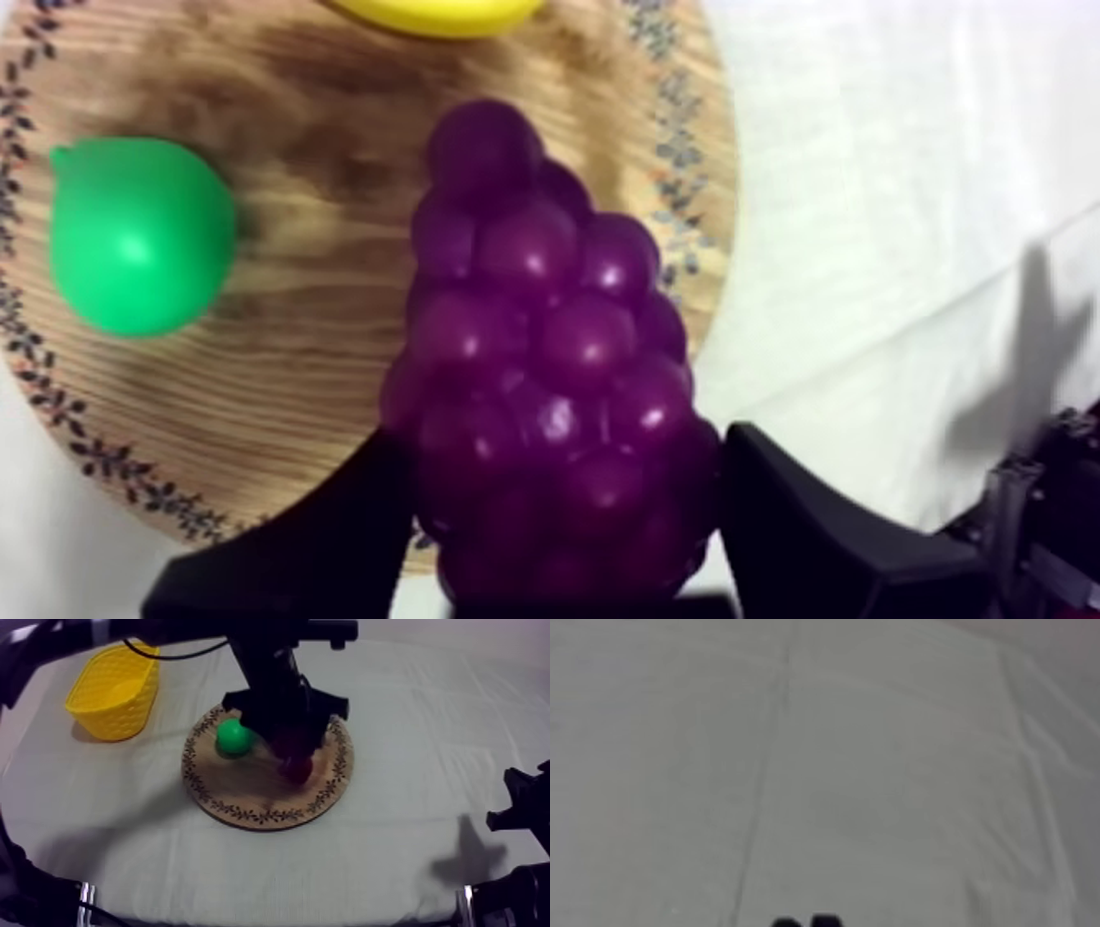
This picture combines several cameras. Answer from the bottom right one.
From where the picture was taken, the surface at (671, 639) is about 46cm away.
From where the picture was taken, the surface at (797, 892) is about 31cm away.
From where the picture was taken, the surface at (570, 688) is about 39cm away.
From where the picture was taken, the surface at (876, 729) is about 44cm away.
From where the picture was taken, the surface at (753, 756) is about 39cm away.
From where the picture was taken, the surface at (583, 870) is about 29cm away.
